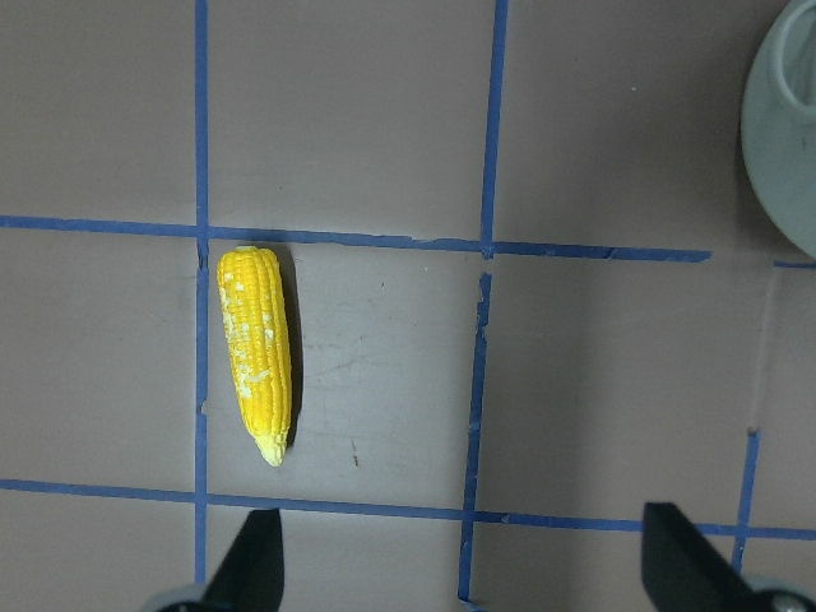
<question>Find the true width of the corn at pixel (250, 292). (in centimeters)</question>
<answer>Something like 4.4 cm.</answer>
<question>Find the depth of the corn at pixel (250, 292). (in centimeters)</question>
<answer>Its depth is about 46.0 cm.</answer>
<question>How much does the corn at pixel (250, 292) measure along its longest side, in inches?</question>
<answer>around 7.2 in</answer>
